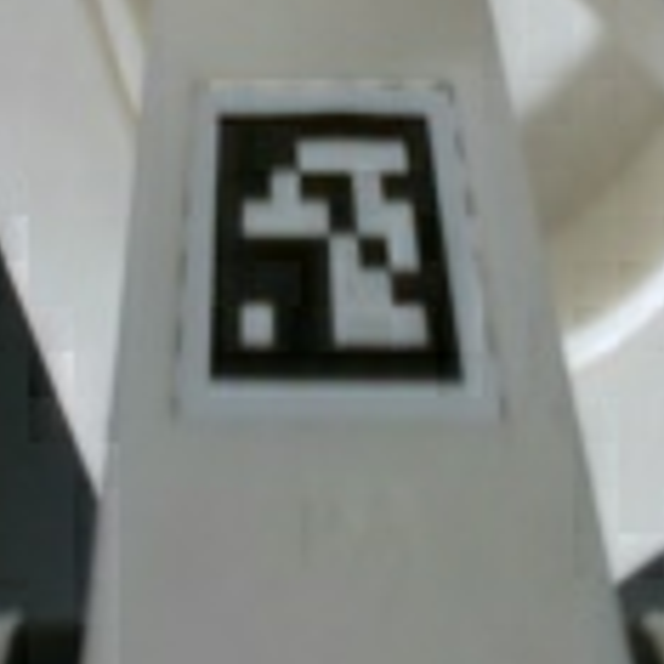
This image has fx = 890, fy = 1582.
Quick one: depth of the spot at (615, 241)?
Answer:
roughly 13.2 centimetres
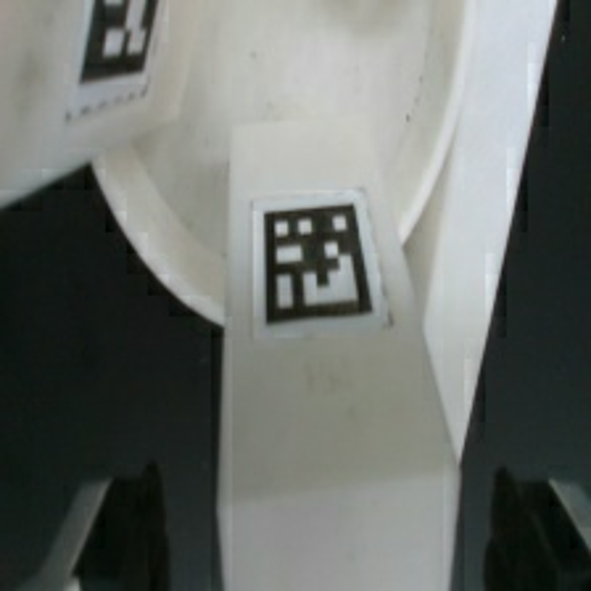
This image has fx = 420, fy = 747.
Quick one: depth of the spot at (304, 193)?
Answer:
roughly 9.6 centimetres
